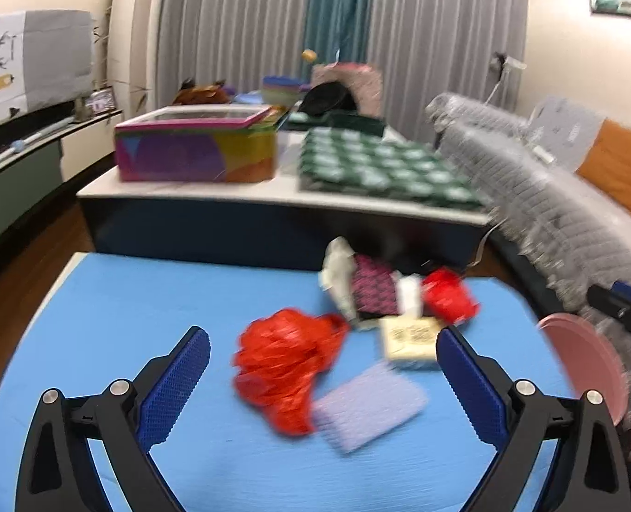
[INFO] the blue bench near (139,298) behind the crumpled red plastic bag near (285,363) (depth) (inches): 4.1
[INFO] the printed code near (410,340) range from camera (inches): 10.2
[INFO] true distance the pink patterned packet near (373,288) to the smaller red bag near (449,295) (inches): 3.5
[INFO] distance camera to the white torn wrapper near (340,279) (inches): 11.9
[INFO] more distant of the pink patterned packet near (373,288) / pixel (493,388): pink patterned packet near (373,288)
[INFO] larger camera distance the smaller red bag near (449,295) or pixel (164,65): pixel (164,65)
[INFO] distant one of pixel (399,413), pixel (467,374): pixel (399,413)
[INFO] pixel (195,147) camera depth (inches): 12.3
